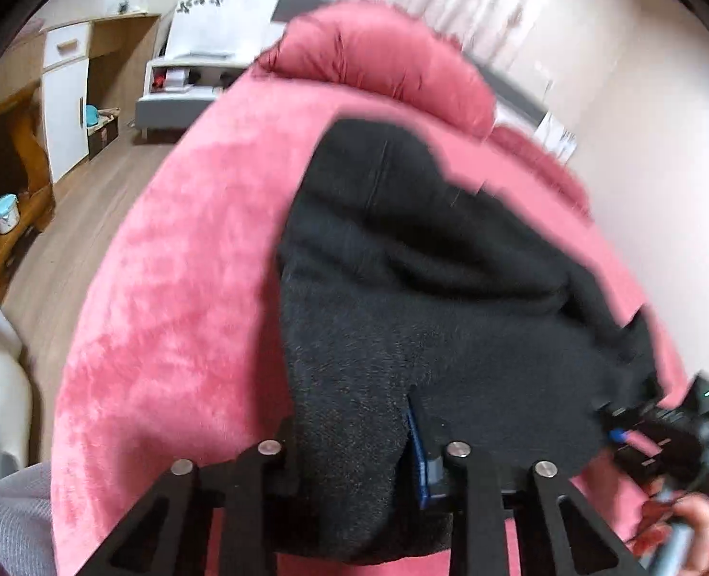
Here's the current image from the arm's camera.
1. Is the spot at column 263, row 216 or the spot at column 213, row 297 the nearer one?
spot at column 213, row 297
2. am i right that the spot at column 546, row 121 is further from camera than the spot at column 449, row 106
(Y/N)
Y
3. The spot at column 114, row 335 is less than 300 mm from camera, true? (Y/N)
Y
